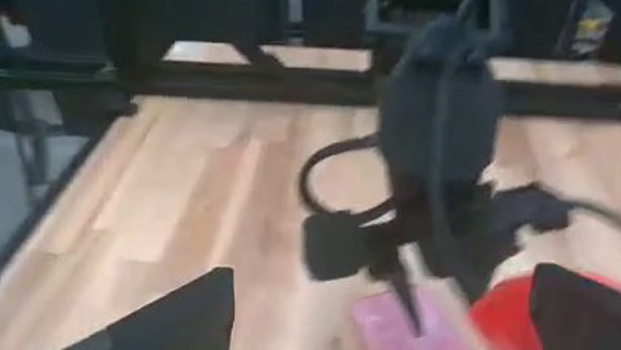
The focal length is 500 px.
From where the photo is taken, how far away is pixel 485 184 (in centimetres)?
29.3

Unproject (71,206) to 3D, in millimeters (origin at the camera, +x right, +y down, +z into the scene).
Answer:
(-252, 34, 536)

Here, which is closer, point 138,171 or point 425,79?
point 425,79

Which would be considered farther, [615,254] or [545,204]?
[615,254]

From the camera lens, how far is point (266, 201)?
1.773ft

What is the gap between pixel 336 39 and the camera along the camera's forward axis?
1417 mm

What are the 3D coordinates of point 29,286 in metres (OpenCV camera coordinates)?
(-0.250, 0.100, 0.450)

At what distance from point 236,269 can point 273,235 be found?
54 mm

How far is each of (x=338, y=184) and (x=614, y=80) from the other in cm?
48.9

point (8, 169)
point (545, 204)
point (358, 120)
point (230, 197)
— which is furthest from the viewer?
point (8, 169)

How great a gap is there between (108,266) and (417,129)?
0.34 metres

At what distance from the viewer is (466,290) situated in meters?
0.28

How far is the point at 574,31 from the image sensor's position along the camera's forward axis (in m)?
1.40

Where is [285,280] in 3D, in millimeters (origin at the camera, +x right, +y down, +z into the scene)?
(-22, 97, 453)

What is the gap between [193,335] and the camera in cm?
8.1

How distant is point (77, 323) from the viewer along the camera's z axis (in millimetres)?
420

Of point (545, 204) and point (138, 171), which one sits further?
point (138, 171)

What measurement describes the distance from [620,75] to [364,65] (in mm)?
395

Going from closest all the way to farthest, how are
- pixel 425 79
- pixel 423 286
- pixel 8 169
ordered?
pixel 425 79 → pixel 423 286 → pixel 8 169

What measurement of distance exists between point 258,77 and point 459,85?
1.672 feet

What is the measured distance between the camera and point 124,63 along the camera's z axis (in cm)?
70.1

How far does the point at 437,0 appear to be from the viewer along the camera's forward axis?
0.988 feet

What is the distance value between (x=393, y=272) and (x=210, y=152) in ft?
1.09
